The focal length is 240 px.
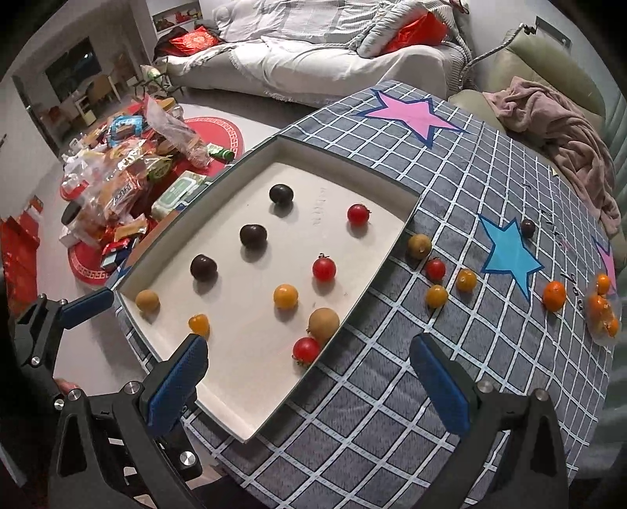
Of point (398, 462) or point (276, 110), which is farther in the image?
point (276, 110)

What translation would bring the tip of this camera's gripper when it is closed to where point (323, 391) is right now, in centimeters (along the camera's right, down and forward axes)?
(1.2, 6.9, 5.7)

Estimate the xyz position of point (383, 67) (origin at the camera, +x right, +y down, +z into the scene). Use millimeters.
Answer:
(297, -787, 668)

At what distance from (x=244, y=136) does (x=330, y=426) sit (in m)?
1.501

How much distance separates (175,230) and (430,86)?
0.930 metres

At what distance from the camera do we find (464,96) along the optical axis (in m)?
0.561

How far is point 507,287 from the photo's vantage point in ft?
0.694

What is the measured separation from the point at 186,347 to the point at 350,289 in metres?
0.164

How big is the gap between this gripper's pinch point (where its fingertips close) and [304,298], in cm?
9.4

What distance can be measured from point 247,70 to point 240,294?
1525 millimetres

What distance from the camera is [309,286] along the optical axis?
0.748 ft

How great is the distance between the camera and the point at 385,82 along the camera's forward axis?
0.448 metres

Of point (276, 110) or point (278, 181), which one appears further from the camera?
point (276, 110)

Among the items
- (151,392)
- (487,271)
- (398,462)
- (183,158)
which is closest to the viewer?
(151,392)

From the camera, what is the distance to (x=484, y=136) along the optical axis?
0.350m

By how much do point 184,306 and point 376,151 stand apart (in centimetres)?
32.8

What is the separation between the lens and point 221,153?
0.619 m

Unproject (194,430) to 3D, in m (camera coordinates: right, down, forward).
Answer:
(-0.104, 0.151, 0.168)

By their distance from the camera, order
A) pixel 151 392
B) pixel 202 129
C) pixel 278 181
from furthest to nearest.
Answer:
pixel 202 129 → pixel 278 181 → pixel 151 392

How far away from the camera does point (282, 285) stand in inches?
8.33

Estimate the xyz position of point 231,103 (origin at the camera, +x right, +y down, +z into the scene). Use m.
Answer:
(-0.587, -1.266, 1.484)

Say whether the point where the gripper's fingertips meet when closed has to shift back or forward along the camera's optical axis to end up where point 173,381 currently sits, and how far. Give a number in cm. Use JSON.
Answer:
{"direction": "back", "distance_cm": 5.8}

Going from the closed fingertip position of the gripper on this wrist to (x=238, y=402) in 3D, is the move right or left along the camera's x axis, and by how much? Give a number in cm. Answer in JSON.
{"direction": "left", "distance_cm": 6.1}

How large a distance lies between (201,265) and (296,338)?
0.115 m

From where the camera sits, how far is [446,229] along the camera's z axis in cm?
25.0

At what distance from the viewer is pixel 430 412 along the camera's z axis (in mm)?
168

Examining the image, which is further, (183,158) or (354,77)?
(354,77)
